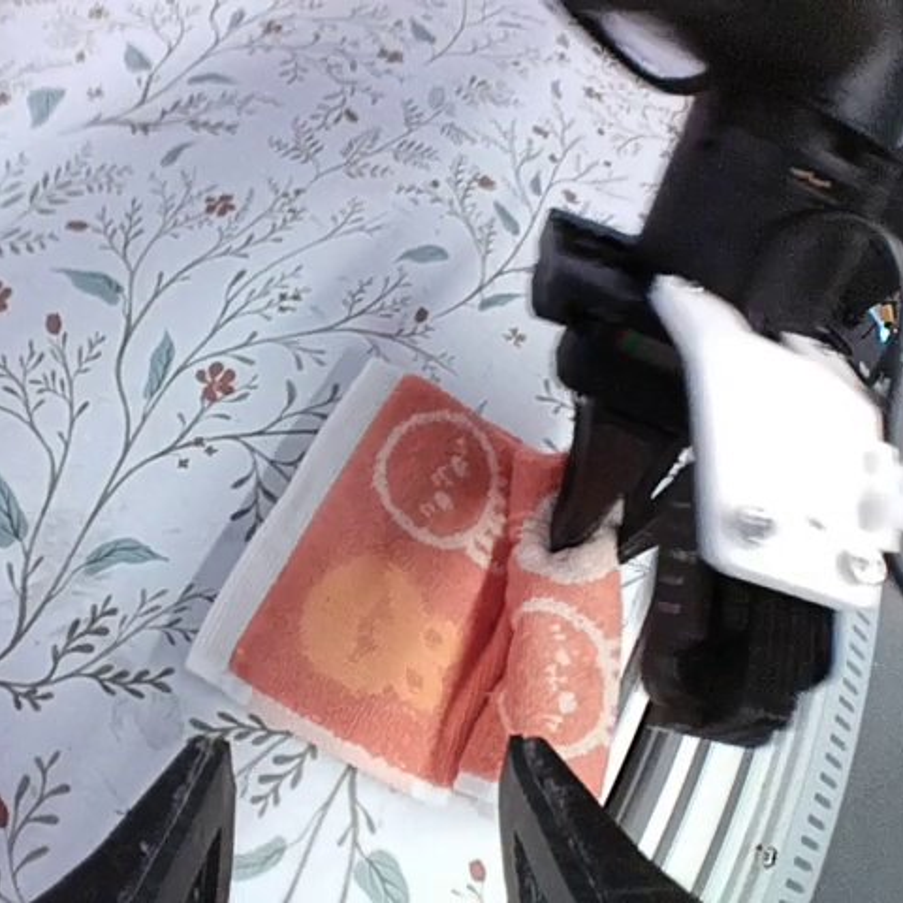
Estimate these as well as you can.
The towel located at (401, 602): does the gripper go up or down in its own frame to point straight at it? In the tool frame, pointing straight at the towel located at (401, 602) requires the gripper to move down.
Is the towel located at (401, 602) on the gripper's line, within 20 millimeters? No
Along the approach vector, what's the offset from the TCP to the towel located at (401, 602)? The along-axis distance from the fingertips to the towel located at (401, 602) works out to 92 millimeters.
